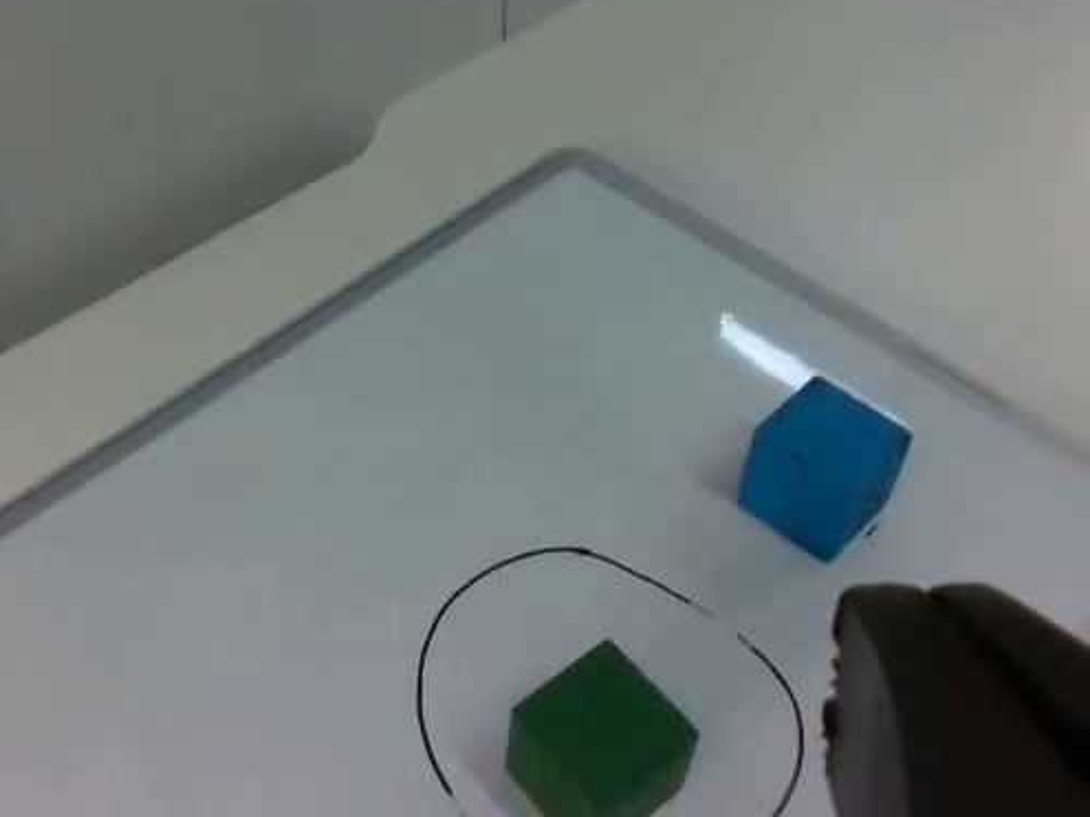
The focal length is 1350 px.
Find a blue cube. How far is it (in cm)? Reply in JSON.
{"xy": [822, 465], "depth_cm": 57.5}
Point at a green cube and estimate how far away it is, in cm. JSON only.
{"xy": [602, 730], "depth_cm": 49.1}
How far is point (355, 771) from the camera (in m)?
0.536
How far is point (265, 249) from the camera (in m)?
0.763
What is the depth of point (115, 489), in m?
0.639
